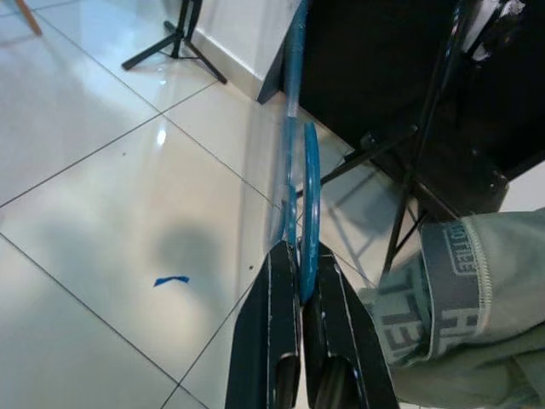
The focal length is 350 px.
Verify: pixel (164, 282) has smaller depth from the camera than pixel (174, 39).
yep

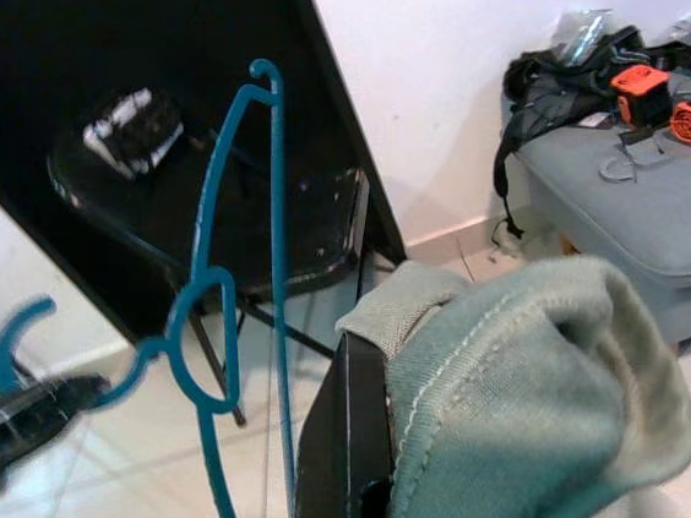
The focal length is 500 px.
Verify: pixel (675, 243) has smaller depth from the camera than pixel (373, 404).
nope

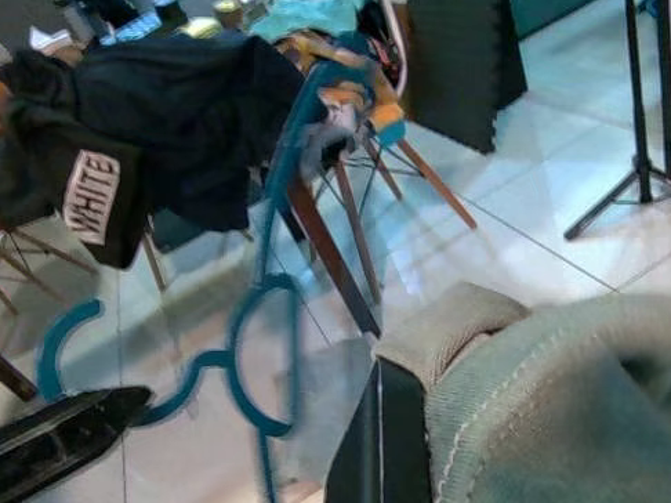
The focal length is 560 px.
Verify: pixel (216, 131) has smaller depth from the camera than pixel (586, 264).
yep

